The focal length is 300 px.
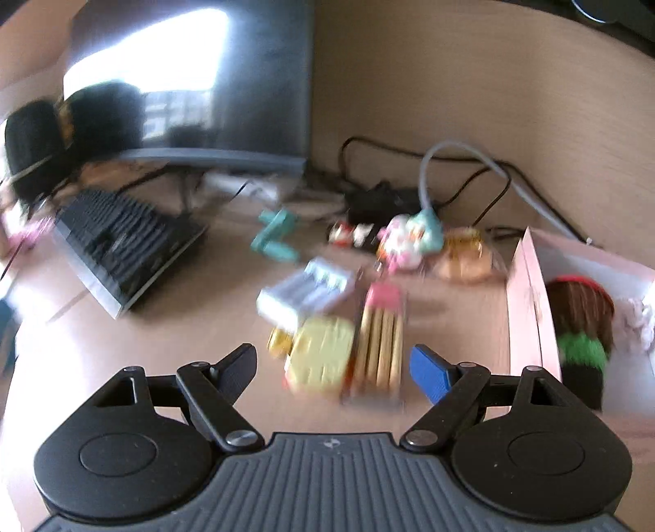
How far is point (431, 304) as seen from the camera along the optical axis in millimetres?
268

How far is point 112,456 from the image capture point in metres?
0.040

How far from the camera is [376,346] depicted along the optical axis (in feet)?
0.734

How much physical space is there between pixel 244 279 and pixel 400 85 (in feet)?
0.938

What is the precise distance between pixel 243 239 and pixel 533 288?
314mm

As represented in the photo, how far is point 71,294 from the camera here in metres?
0.290

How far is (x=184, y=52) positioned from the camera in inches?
10.93

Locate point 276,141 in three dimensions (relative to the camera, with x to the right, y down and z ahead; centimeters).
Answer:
(-5.6, -13.6, 28.0)

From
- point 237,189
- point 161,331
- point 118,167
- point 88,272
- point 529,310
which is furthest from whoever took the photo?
point 118,167

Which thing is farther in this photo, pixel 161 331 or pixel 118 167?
pixel 118 167

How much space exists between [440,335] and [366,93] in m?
0.298

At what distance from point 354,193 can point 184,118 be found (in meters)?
0.248

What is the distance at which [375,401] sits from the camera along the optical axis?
0.648ft

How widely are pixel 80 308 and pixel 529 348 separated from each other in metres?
0.447

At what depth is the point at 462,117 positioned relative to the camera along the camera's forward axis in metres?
0.295

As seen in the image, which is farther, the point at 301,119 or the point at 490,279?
the point at 490,279

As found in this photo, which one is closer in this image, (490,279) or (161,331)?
(161,331)

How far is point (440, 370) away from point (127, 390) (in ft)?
0.334

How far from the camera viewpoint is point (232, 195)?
0.459 m

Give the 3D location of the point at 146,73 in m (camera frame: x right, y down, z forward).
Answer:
(-0.282, -0.310, 0.323)

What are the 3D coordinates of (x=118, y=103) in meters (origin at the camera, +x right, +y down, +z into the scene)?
(-0.385, -0.314, 0.383)

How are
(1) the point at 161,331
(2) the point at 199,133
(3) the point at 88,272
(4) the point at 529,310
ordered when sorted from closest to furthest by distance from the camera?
(4) the point at 529,310 → (1) the point at 161,331 → (3) the point at 88,272 → (2) the point at 199,133

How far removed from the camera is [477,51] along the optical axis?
0.780ft
